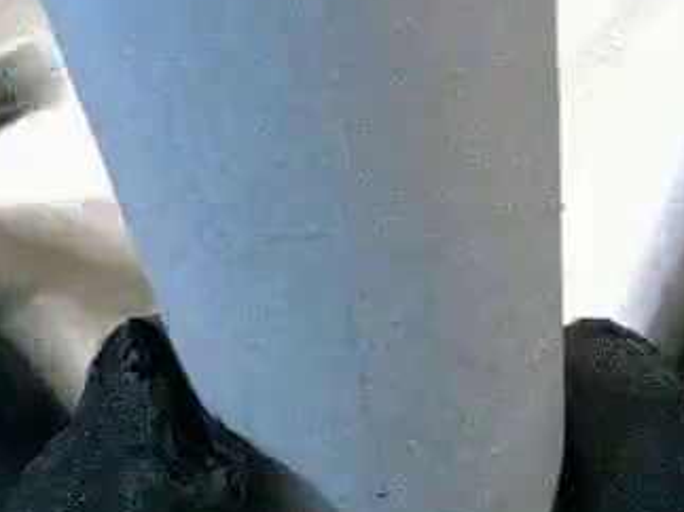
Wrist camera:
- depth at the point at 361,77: 6.2 cm
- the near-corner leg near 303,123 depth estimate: 6.3 cm
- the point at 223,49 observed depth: 6.0 cm
